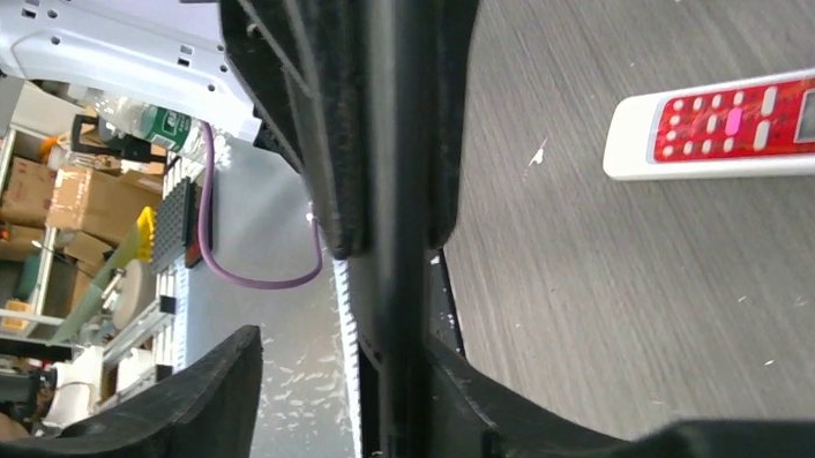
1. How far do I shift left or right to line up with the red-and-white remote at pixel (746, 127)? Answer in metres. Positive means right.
0.218
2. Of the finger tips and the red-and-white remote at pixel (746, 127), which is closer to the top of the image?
the red-and-white remote at pixel (746, 127)
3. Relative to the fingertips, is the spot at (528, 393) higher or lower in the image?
lower
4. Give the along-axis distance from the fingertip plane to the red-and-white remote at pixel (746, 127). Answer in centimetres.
15.0
